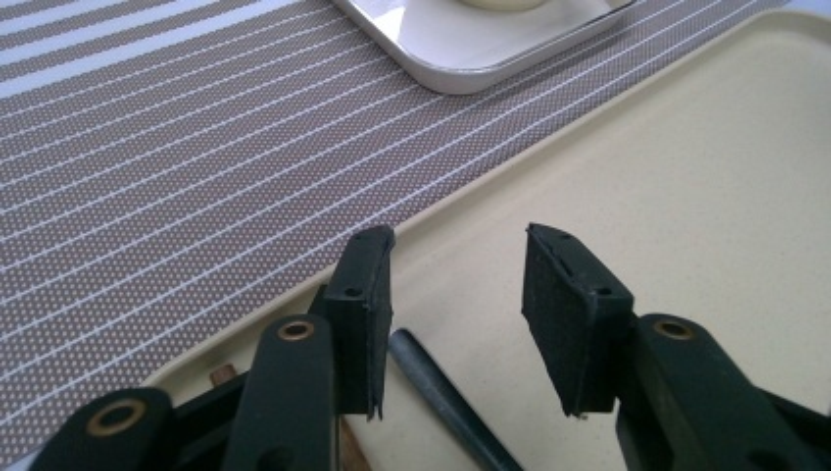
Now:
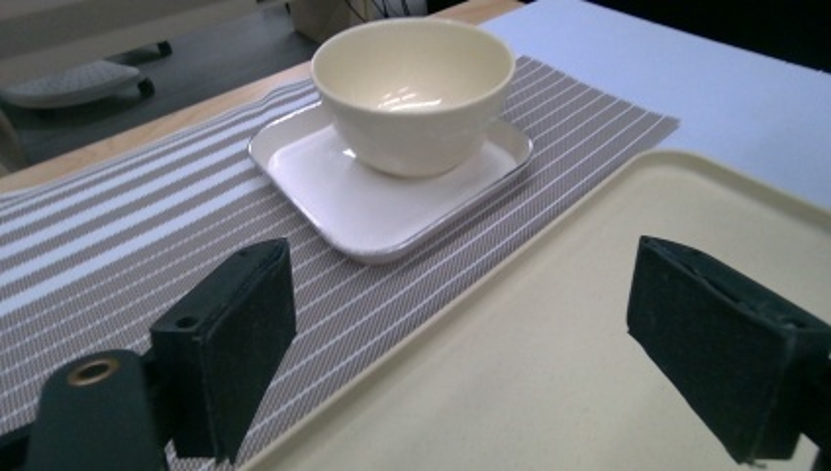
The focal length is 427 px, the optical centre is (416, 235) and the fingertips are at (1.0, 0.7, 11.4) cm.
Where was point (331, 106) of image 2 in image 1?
out of view
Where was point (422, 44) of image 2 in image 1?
out of view
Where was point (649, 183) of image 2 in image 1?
[764, 50]
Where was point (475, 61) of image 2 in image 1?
out of view
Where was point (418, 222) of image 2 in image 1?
[499, 54]
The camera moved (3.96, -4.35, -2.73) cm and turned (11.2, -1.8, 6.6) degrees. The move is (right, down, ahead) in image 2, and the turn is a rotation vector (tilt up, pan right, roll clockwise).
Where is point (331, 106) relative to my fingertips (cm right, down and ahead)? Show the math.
Match in image 1: out of view, so can't triangulate
Estimated depth ≈ 23.1 cm
Right of the camera = (x - centre x) * depth / focal length = (331 - 416) * 23.1 / 427 = -4.6 cm
Down from the camera = (y - centre y) * depth / focal length = (106 - 235) * 23.1 / 427 = -7.0 cm
From the fingertips = (right, down, depth) - fingertips = (-4.6, -7.0, 23.1) - (1.0, 0.7, 11.4) = (-5.6, -7.7, 11.7) cm
Between the fingers? no
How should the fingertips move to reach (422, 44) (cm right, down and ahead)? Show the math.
Match in image 1: out of view, so can't triangulate
Estimated depth ≈ 29.5 cm
Right of the camera = (x - centre x) * depth / focal length = (422 - 416) * 29.5 / 427 = 0.4 cm
Down from the camera = (y - centre y) * depth / focal length = (44 - 235) * 29.5 / 427 = -13.2 cm
From the fingertips = (right, down, depth) - fingertips = (0.4, -13.2, 29.5) - (1.0, 0.7, 11.4) = (-0.6, -13.9, 18.1) cm
Between the fingers? no
